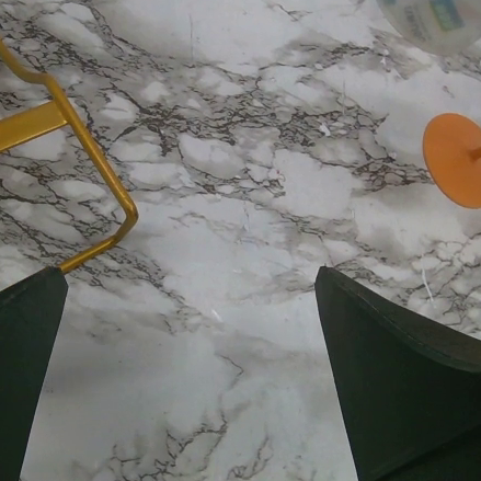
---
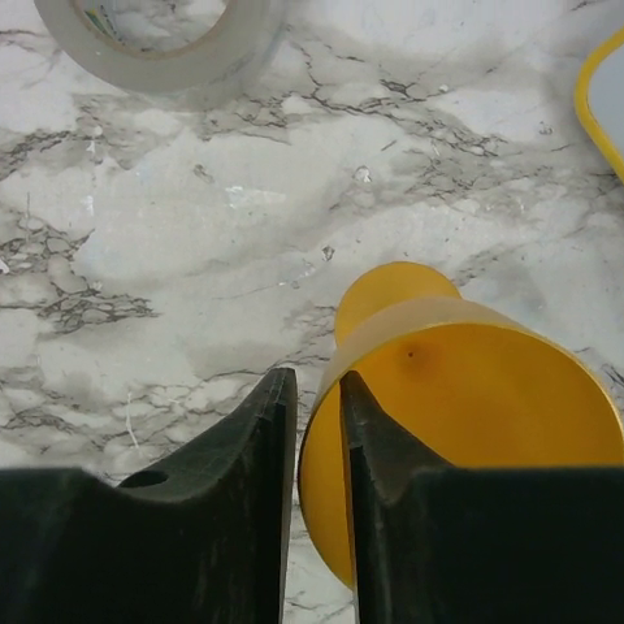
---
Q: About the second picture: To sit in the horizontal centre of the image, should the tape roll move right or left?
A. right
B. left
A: A
